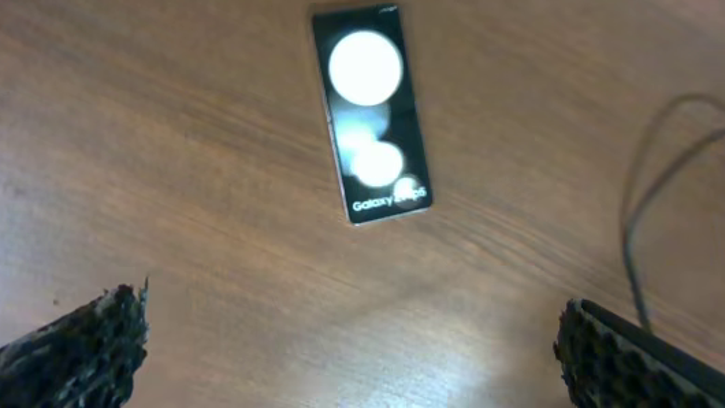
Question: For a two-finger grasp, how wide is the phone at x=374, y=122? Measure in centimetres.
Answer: About 7.0 cm.

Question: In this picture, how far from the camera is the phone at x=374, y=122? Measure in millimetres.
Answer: About 345 mm.

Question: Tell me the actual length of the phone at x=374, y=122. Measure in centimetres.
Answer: About 16.5 cm.

